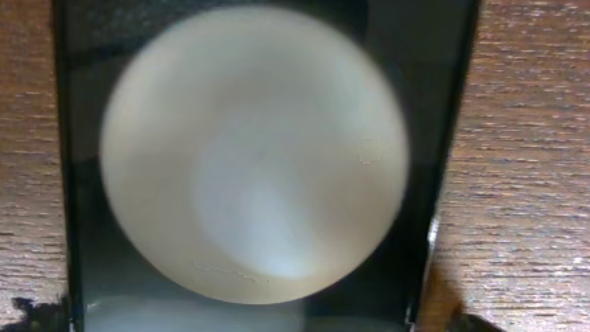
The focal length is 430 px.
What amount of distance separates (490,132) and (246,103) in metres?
0.049

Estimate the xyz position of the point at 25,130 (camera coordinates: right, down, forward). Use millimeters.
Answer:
(-54, -7, 83)

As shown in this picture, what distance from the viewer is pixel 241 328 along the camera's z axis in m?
0.094

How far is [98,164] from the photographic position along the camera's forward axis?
0.083 meters

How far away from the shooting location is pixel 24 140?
8.4 cm

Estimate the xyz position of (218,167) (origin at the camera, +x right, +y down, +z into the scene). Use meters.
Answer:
(-0.014, 0.000, 0.081)

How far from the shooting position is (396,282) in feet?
0.308

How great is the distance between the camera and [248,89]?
0.078 meters

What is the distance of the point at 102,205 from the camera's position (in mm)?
86

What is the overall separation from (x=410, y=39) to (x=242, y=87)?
3.2 cm

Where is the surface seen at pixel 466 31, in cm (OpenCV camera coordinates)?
(3.2, -2.5, 8.2)

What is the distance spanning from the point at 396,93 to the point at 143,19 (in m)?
0.048

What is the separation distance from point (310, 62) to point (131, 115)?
3.4 centimetres

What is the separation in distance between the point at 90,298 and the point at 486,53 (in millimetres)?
96

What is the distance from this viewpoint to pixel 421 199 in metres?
0.090

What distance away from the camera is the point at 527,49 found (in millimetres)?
85

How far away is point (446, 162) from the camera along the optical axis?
89 mm
